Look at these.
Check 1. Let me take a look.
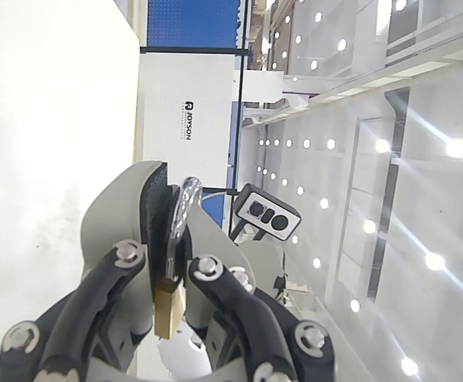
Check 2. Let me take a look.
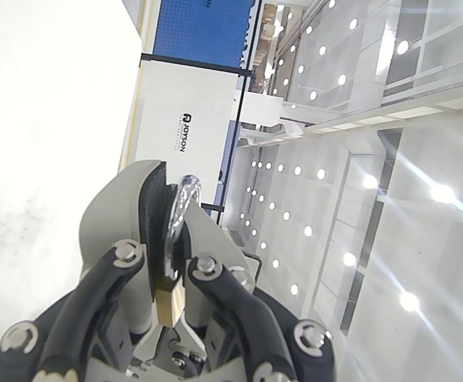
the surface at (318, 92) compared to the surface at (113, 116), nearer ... surface at (113, 116)
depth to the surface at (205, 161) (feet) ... 10
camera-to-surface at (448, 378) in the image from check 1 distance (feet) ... 12
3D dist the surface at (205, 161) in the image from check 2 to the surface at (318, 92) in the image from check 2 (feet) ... 14
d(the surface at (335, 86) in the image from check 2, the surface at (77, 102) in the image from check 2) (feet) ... 21
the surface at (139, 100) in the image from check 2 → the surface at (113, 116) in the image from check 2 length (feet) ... 9
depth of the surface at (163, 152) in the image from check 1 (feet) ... 10
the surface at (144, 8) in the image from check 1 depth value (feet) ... 9
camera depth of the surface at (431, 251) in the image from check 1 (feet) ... 13
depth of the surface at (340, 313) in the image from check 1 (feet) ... 18
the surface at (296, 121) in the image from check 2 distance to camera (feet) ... 21
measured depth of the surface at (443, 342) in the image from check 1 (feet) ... 13
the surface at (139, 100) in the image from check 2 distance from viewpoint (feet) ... 10
